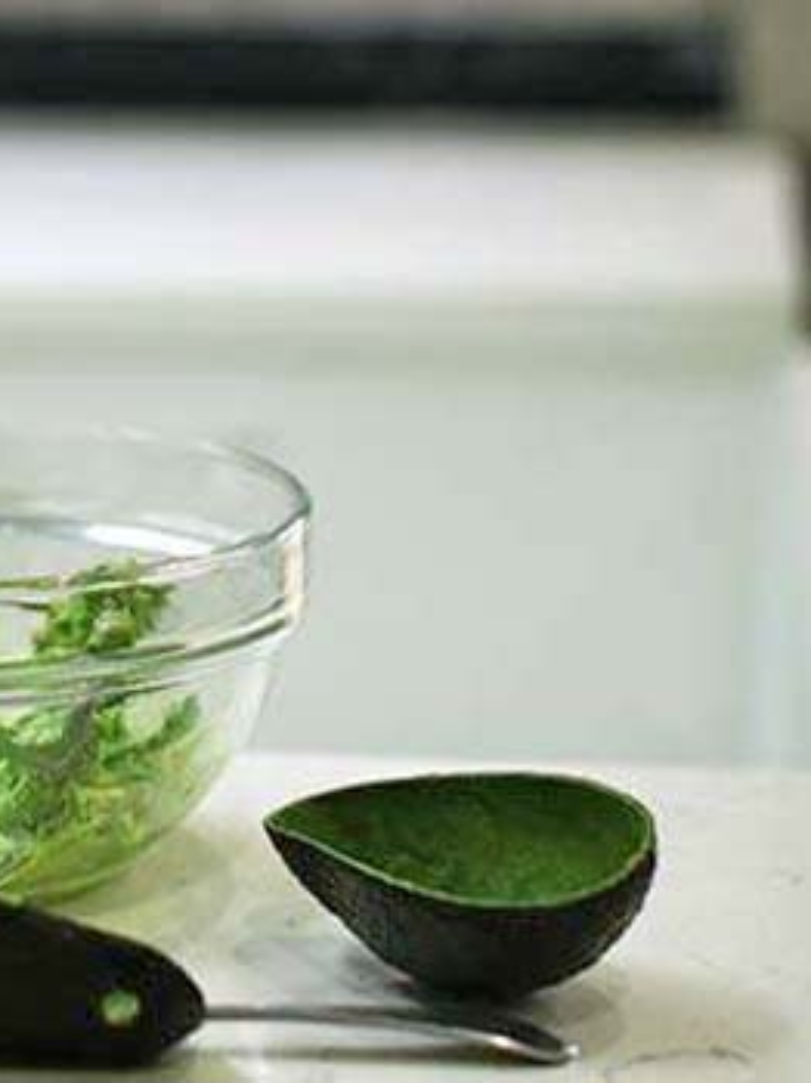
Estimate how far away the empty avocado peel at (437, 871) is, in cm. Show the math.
Opposite edges: (263, 830), (658, 830)
Actual size ≈ 9.6 cm
Apparent size = 658 - 263 = 395 px
Focal length ≈ 5720 px
Distance = focal length * actual size / apparent size = 5720 * 9.6 / 395 = 139.0 cm
